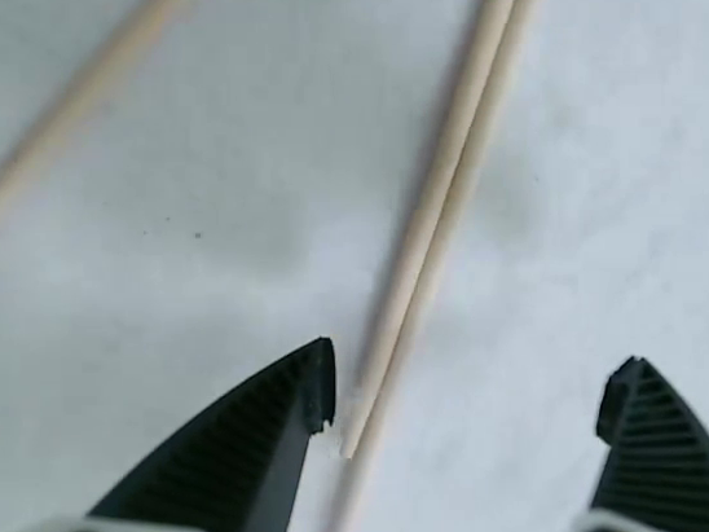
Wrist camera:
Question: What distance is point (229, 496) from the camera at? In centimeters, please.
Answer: 8.7 cm.

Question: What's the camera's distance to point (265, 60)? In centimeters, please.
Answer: 15.0 cm.

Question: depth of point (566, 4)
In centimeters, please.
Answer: 15.7 cm.

